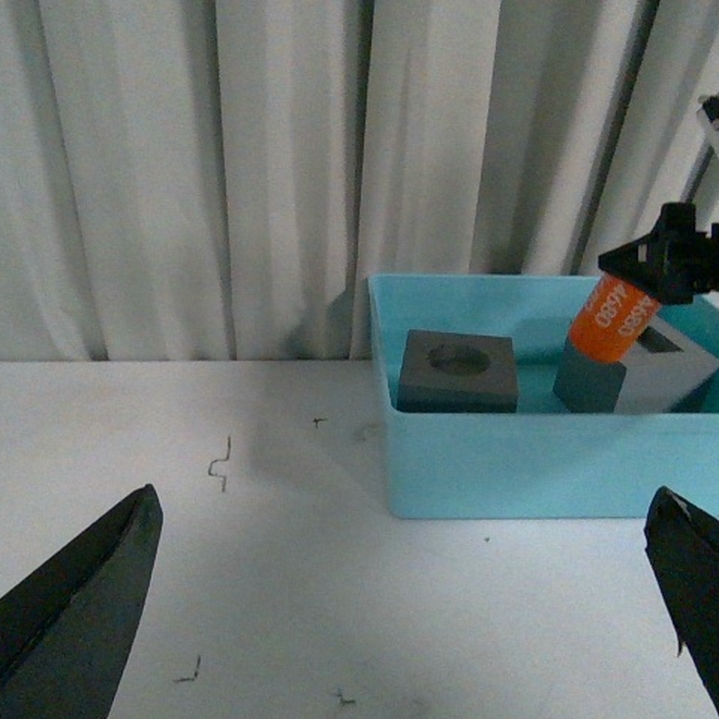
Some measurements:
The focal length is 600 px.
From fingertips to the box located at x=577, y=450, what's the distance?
Looks like 338 millimetres.
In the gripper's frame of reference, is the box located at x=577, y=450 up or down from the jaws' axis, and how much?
It's 179 millimetres down in the gripper's frame.
